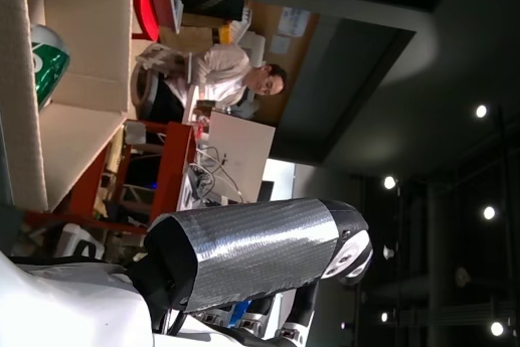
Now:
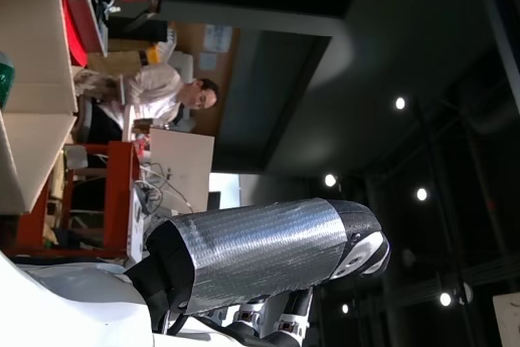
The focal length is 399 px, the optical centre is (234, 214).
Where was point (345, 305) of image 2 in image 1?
[385, 313]
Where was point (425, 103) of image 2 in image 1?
[509, 114]
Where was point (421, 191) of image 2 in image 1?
[489, 209]
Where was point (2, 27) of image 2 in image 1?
[66, 14]
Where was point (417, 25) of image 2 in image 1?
[517, 27]
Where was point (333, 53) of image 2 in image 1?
[414, 49]
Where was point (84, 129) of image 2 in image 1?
[148, 103]
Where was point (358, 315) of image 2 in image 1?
[397, 325]
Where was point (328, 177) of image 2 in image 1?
[388, 179]
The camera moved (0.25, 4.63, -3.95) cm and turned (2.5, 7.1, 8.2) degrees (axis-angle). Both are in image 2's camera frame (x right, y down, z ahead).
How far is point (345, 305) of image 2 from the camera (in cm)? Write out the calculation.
Same point in image 1: (385, 313)
Lens distortion: small
With the camera's turn undone = (385, 313) rotated by (-2.5, -7.1, -8.2) degrees = (345, 309)
Shift in y = 309 − 305 = 4 px, too small to triangulate
Depth ≈ 552.6 cm
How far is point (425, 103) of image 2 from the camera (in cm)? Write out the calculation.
Same point in image 1: (509, 114)
Lens distortion: small
With the camera's turn undone = (509, 114) rotated by (-2.5, -7.1, -8.2) degrees = (425, 107)
Shift in y = 107 − 103 = 4 px, too small to triangulate
Depth ≈ 447.8 cm
